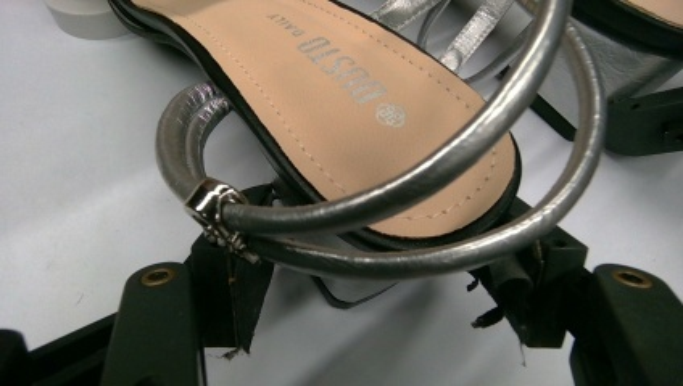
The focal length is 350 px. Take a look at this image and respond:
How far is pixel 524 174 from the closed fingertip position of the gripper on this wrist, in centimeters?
7.0

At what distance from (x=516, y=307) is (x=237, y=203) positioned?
58 millimetres

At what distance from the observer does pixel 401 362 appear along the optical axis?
0.102 metres

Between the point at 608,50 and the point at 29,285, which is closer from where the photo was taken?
the point at 29,285

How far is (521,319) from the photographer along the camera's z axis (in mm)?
70

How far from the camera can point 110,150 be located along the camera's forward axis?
129 mm

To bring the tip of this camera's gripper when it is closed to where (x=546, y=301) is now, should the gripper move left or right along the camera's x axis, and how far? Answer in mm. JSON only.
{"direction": "right", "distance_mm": 31}

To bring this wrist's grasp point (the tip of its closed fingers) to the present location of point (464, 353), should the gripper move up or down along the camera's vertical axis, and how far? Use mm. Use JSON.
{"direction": "down", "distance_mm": 41}

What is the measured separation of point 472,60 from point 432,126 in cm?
10.8

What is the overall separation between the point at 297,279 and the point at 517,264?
0.066 meters

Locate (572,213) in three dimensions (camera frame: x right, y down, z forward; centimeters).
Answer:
(8.8, 0.8, 13.3)

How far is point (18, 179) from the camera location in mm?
120

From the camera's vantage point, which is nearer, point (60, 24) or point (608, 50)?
point (608, 50)

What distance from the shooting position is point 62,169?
12.4 centimetres

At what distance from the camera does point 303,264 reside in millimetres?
63

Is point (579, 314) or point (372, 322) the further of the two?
point (372, 322)

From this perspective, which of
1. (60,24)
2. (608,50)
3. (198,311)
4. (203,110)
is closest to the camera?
(198,311)

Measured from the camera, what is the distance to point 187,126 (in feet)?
0.260

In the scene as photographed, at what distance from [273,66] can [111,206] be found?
7.5 cm

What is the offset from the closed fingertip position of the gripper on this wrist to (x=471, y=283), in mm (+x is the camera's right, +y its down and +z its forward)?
(33, 22, 0)

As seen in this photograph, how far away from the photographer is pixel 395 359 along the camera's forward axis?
10.3 centimetres

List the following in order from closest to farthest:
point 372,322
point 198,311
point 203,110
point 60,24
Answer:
point 198,311
point 203,110
point 372,322
point 60,24

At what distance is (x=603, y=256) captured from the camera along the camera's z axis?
0.409ft

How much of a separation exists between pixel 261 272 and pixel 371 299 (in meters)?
0.045

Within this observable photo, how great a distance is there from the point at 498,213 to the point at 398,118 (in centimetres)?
3.3

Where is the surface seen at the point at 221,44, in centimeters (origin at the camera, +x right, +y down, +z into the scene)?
(-3.3, -4.1, 9.6)

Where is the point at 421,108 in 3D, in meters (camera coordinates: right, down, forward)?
(0.020, -0.022, 0.089)
